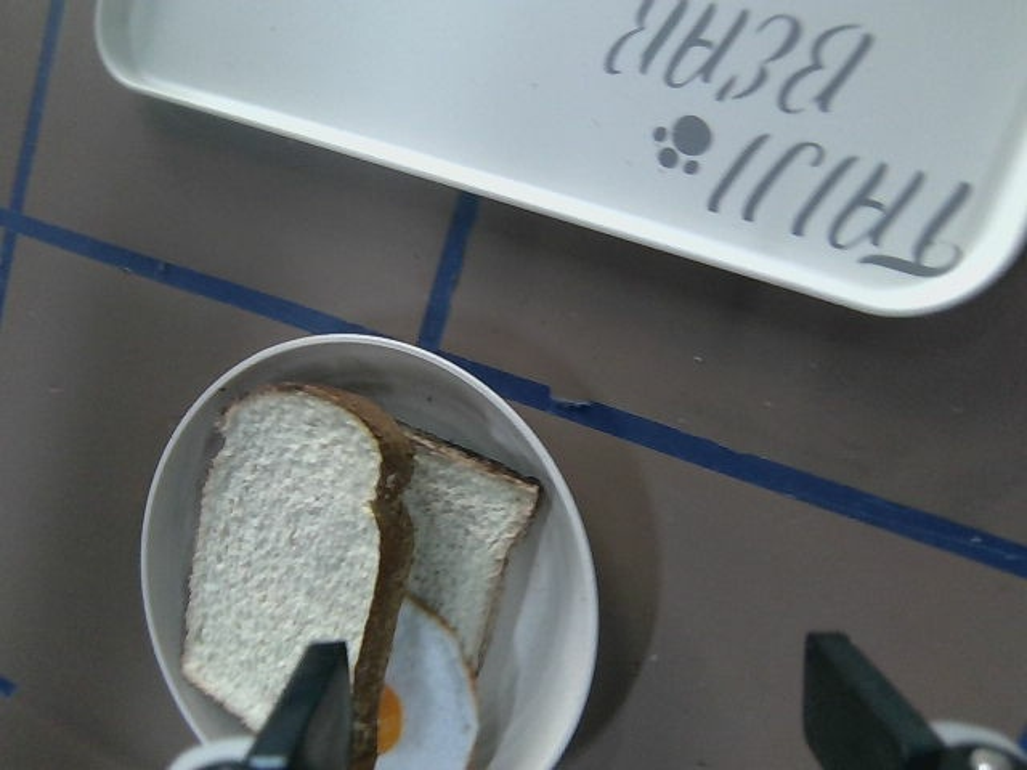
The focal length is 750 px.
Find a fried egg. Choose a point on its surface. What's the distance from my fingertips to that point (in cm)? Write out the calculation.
Where the fingertips would meet: pixel (571, 653), depth ≈ 16.0 cm
Fried egg: pixel (429, 705), depth ≈ 27.9 cm
Forward = object depth - fingertip depth = 27.9 - 16.0 = 11.9 cm
Right of the fingertips ≈ -4.5 cm
Down from the fingertips ≈ 6.2 cm
Straight-line distance = √(forward² + right² + down²) = √(11.9² + (-4.5)² + 6.2²) = 14.2 cm
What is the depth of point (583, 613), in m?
0.26
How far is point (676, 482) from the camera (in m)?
0.27
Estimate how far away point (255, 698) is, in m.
0.29
